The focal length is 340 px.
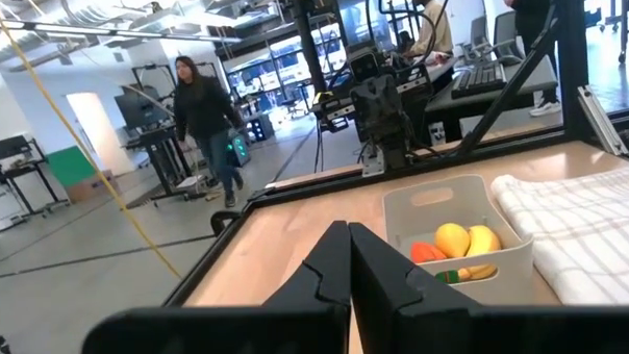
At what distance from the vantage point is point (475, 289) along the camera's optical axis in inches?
12.83

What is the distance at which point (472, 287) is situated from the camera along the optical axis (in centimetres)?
32.8

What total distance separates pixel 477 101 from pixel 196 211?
3272mm

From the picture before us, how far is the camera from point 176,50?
5.178 m

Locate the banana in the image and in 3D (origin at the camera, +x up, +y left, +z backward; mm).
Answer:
(485, 241), at (-77, -205, -398)

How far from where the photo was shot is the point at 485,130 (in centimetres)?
68.3

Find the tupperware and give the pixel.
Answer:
(422,203)

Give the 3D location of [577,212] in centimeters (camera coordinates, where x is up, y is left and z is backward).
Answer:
(-4.5, -32.8, -41.0)

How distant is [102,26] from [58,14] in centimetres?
49.6

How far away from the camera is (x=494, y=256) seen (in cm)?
30.6

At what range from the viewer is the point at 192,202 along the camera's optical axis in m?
4.081

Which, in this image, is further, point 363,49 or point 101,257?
point 101,257

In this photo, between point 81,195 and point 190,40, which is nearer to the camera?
point 190,40

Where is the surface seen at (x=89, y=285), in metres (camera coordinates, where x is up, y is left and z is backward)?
(-0.903, 1.870, -2.792)

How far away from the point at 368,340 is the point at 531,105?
1061 mm

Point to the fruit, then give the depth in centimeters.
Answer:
(452, 241), 41.3 centimeters

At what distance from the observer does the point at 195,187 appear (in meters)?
4.224

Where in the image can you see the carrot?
[430, 254]

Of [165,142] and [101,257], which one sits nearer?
[101,257]

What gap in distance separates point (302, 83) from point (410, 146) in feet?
15.026

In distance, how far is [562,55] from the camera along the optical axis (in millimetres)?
624
